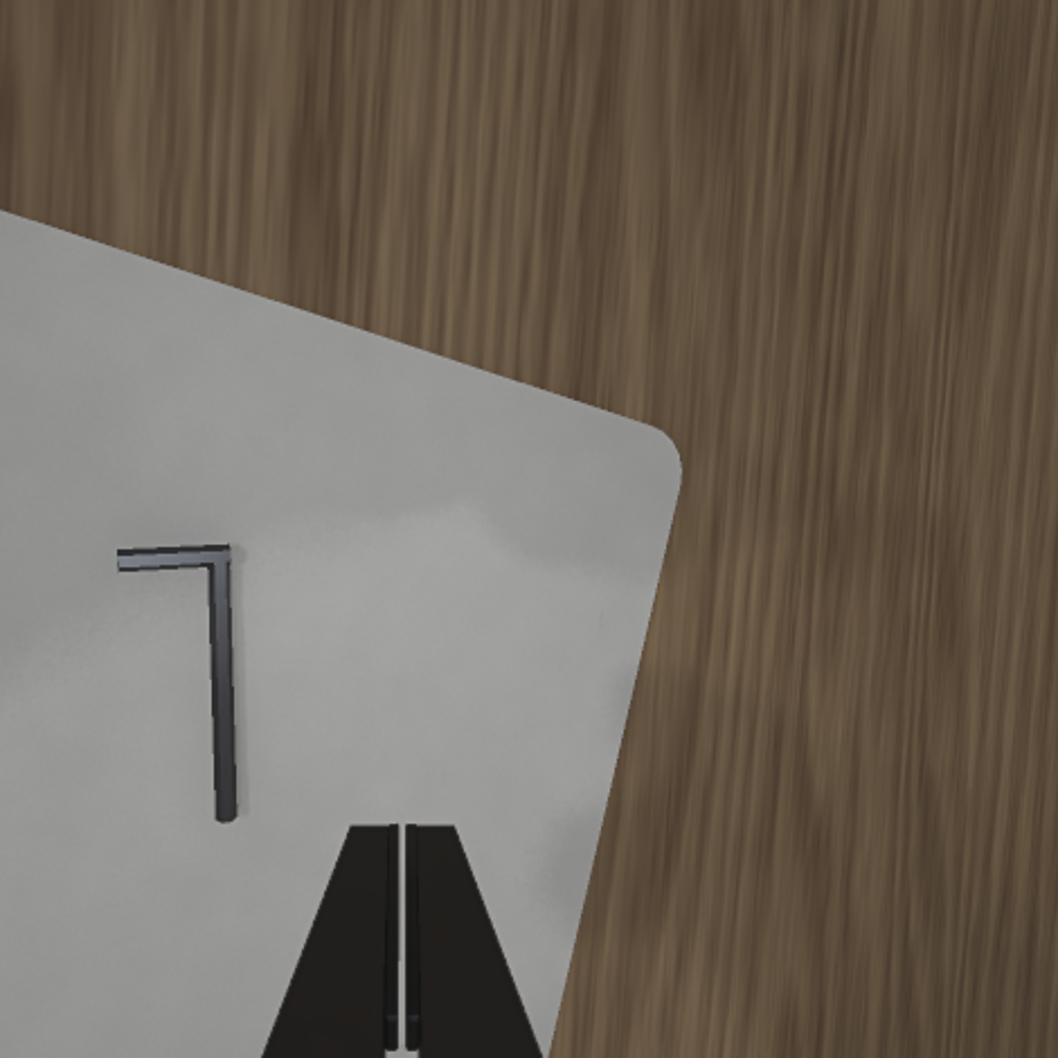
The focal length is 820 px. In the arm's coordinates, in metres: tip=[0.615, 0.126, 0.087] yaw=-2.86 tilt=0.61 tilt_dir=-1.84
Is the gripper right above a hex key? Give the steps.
Hex key: pixel (219, 651)
Spot straight below the gripper: (255, 655)
Gap right in the picture ≈ -0.010 m
Gap up in the picture ≈ 0.003 m
Picture right, in the arm's axes = (cos(yaw), sin(yaw)) = (cos(-2.86), sin(-2.86)) = (-0.961, -0.278)
Picture up, in the arm's axes = (-sin(yaw), cos(yaw)) = (0.278, -0.961)
Move = gap right × picture right + gap up × picture up = -0.010 × (-0.961, -0.278) + 0.003 × (0.278, -0.961) = (0.010, 0.000) m
Target = tip + move = (0.615, 0.126) + (0.010, 0.000) = (0.625, 0.126) m
Length of the move = √(0.010² + 0.000²) = 0.010 m
Lined up (within 0.02 m)? 0.010 < 0.02, so yes
